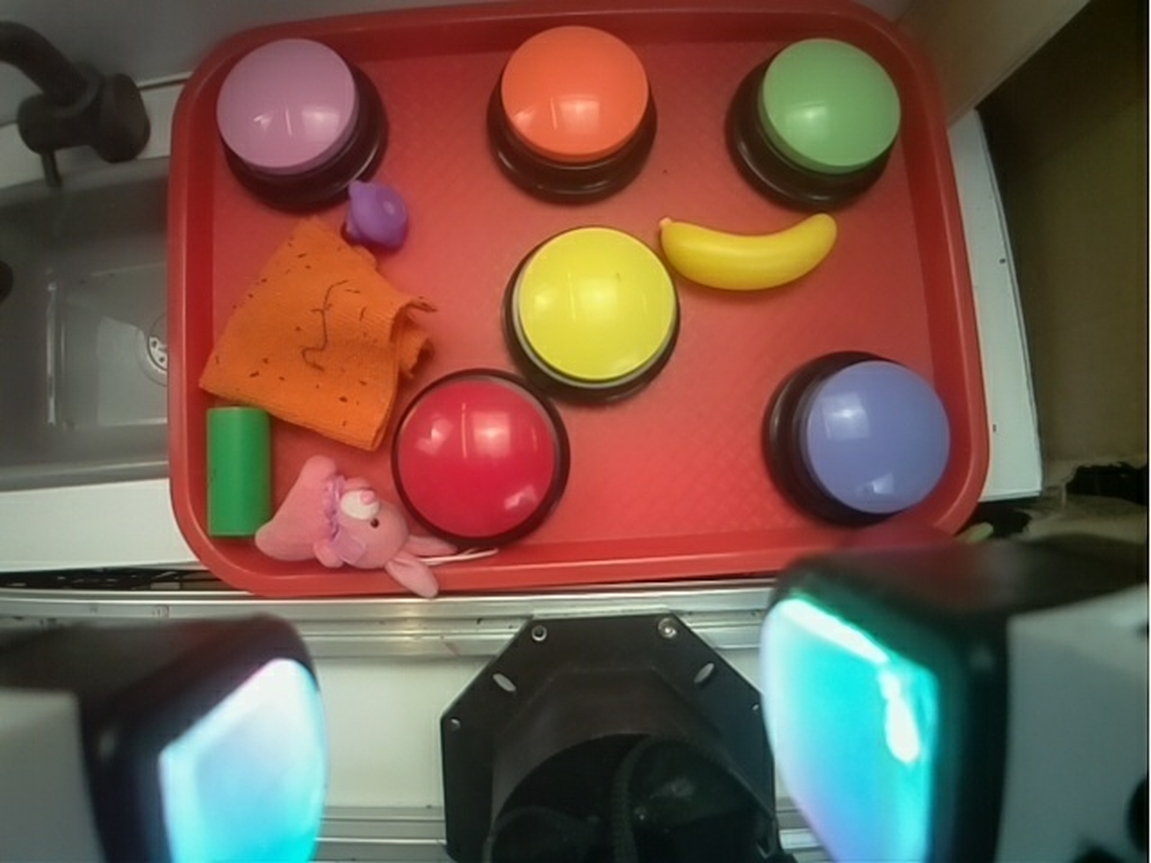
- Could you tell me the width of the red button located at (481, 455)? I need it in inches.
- Roughly 3.2in.
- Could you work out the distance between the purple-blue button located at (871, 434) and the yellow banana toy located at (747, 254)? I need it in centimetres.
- About 10.2cm, straight-line.
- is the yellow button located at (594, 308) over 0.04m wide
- yes
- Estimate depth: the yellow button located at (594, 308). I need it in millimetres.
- I'd estimate 271mm.
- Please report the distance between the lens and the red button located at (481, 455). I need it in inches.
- 10.4in, roughly.
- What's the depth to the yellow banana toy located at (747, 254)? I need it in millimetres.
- It's 282mm away.
